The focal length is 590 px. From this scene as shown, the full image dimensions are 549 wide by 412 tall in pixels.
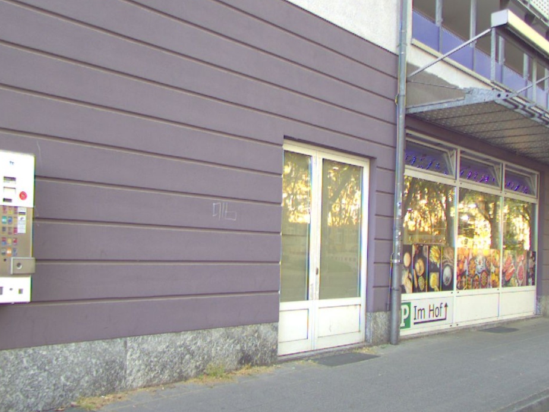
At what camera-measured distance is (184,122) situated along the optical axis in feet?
18.2

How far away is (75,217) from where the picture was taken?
184 inches

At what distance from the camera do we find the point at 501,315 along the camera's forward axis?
37.8 ft

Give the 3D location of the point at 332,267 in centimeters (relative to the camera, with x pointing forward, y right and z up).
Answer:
(757, 72, -75)

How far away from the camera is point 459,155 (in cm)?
1034

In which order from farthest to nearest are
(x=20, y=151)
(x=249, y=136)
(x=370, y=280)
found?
(x=370, y=280) → (x=249, y=136) → (x=20, y=151)

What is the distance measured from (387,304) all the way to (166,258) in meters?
3.93

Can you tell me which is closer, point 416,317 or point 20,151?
point 20,151

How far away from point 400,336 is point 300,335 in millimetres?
1988

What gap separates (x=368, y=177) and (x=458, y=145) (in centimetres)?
294

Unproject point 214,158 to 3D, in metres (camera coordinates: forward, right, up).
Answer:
(5.81, -0.60, 0.44)

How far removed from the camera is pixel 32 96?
4389mm

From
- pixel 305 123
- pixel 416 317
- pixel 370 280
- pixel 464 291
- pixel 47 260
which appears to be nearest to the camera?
pixel 47 260

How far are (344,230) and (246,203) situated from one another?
2.06 meters

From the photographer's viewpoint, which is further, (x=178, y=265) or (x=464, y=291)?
(x=464, y=291)

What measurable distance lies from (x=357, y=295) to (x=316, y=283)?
2.96 feet

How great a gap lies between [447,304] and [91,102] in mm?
7044

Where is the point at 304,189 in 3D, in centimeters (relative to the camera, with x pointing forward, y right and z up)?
(722, 35, 18)

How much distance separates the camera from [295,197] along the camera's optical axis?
707cm

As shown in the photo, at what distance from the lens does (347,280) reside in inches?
308

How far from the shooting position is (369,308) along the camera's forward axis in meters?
8.08

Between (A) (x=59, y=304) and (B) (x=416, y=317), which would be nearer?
(A) (x=59, y=304)

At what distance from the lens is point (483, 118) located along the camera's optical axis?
30.3ft
